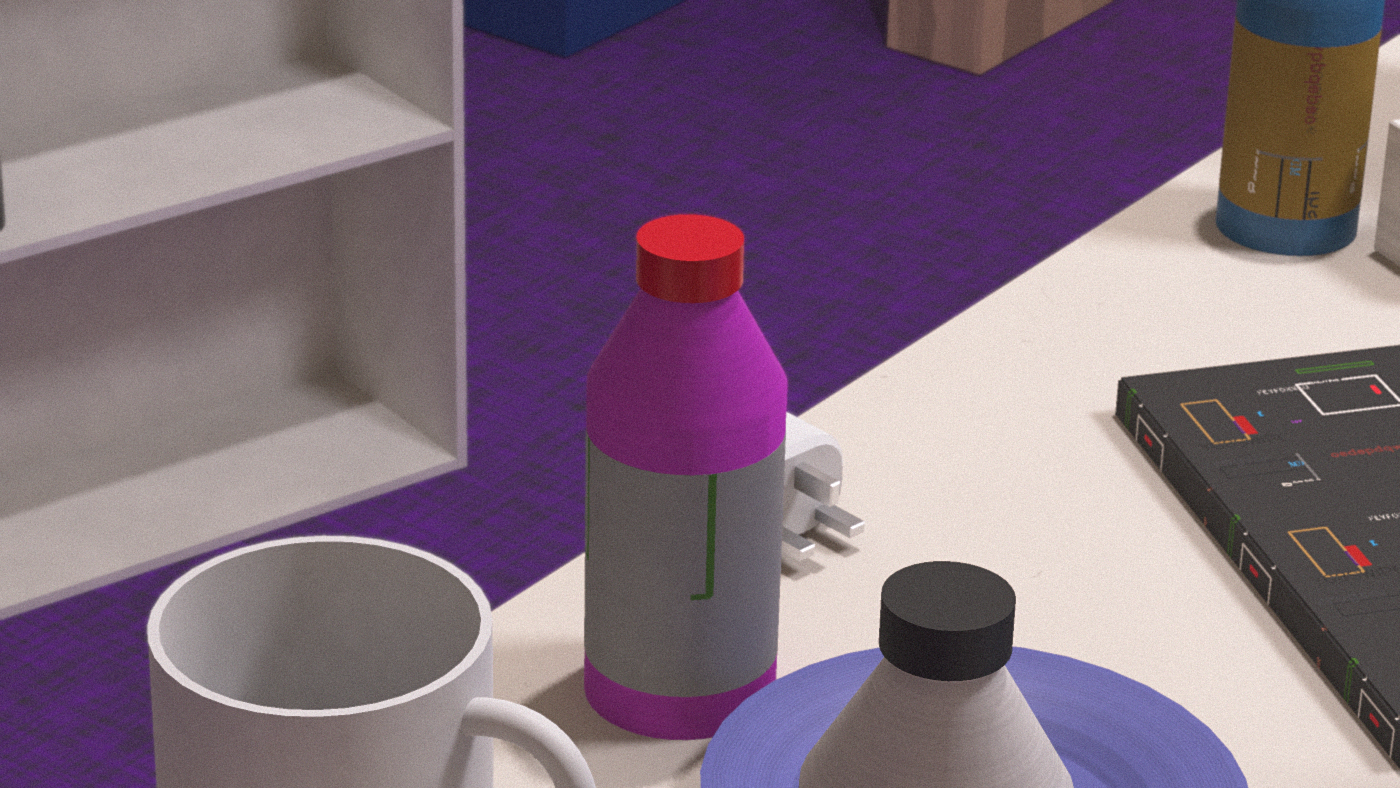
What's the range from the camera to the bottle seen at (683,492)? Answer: 1.01 m.
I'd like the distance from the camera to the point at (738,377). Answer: 1.01 m.
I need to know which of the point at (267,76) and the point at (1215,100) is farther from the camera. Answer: The point at (1215,100).
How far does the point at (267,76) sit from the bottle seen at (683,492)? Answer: 1.53 m.
